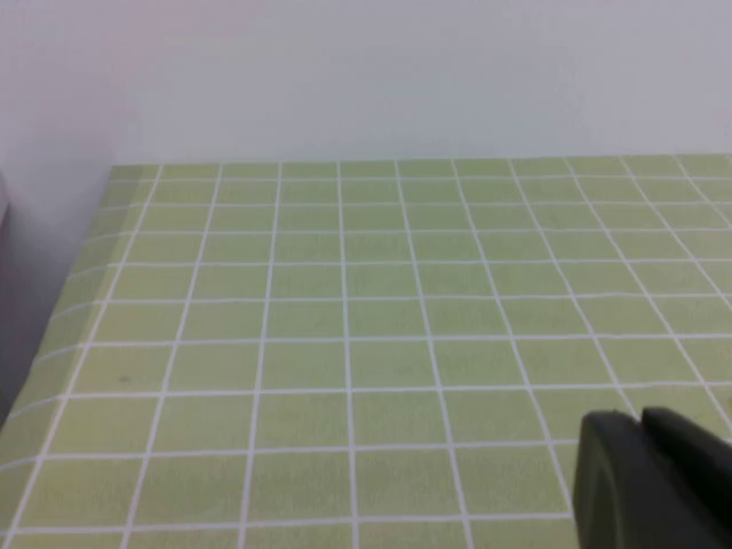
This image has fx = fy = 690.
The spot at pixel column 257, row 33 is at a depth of 65.7 cm.
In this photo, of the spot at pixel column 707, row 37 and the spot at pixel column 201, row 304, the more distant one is the spot at pixel column 707, row 37.
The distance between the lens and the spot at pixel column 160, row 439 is 41.2 cm.
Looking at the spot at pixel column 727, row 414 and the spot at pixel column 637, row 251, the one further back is the spot at pixel column 637, row 251.
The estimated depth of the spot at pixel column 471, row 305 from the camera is 52.3 cm.
